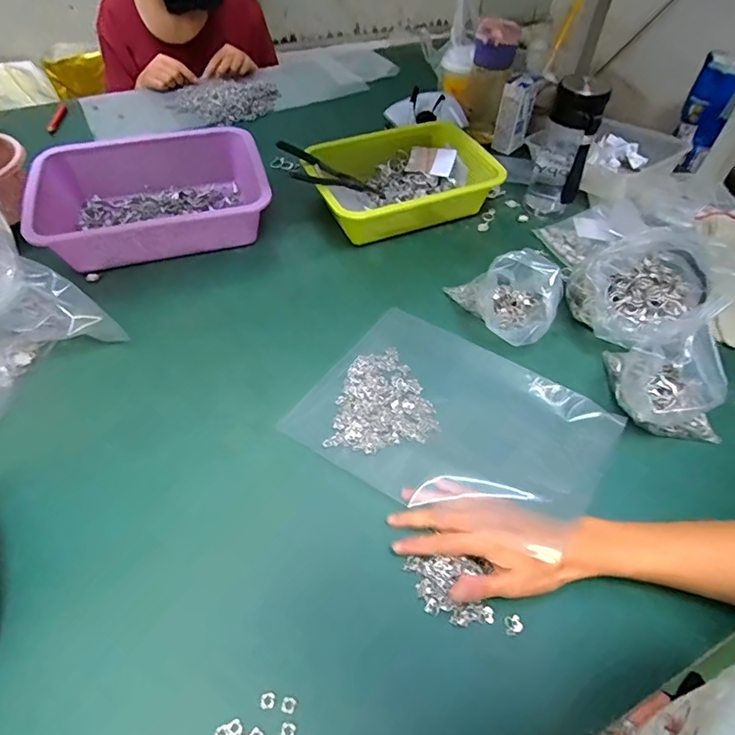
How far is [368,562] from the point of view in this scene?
0.416 m

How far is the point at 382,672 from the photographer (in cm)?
36.8

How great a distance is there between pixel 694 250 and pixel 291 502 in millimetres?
511

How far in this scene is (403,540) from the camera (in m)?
0.414

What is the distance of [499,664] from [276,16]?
2011mm

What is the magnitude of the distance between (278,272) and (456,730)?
52.3 cm

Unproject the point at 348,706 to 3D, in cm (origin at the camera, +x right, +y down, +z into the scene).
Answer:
(-1.4, 25.2, 35.6)

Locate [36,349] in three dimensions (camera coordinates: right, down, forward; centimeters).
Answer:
(-38.2, -2.1, 55.1)

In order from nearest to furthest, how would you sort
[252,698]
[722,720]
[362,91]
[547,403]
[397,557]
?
[722,720] < [252,698] < [397,557] < [547,403] < [362,91]

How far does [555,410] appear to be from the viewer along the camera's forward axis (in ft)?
1.688

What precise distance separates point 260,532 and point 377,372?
0.215 metres

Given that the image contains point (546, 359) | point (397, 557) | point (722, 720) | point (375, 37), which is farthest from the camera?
point (375, 37)

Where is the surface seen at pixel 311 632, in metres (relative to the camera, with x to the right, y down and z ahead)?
(-0.045, 0.212, 0.382)

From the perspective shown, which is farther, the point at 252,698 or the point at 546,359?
the point at 546,359

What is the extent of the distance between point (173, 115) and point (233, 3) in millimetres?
336

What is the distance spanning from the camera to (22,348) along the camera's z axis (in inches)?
21.50

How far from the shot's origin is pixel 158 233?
0.634 meters

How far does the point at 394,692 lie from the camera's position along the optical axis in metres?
0.361

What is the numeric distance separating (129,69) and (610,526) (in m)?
1.297

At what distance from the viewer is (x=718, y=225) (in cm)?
64.8

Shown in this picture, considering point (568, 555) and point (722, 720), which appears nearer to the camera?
point (722, 720)

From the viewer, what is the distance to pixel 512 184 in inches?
32.21

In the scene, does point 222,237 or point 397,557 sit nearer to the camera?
point 397,557
